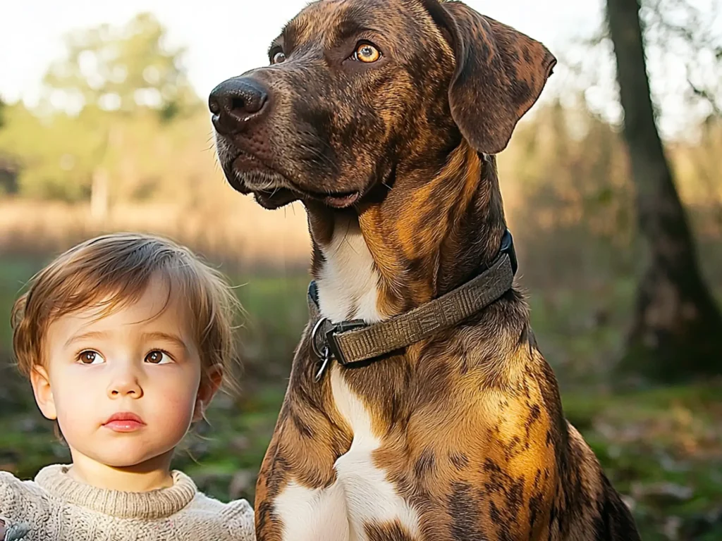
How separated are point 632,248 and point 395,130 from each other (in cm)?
803

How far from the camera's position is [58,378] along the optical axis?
8.16ft

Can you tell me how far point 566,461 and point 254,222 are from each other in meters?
6.26

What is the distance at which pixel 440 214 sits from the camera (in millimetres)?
2504

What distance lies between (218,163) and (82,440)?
0.85 metres

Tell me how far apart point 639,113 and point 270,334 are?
13.1 ft

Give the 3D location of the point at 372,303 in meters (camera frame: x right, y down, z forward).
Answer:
(0.03, 0.09, 2.54)

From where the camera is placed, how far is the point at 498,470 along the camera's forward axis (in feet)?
7.38

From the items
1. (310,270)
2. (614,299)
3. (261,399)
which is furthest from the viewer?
(614,299)

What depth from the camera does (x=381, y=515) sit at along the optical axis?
227 centimetres

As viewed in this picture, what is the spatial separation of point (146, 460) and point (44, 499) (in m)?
0.29

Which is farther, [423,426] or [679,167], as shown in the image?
[679,167]

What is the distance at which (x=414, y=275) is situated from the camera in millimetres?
2514

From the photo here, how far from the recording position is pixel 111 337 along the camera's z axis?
2490mm

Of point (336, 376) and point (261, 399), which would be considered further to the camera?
point (261, 399)

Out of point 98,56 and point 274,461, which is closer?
point 274,461

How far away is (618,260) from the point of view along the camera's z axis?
34.0 feet

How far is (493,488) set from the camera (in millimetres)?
2232

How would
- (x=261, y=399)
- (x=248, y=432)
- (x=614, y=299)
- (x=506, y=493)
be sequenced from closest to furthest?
(x=506, y=493), (x=248, y=432), (x=261, y=399), (x=614, y=299)

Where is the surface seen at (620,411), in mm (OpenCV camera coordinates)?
(2079, 1126, 7199)

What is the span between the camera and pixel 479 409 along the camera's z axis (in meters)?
2.32

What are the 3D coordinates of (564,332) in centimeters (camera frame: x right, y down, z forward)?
(236, 71, 1042)

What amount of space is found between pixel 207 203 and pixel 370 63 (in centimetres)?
618
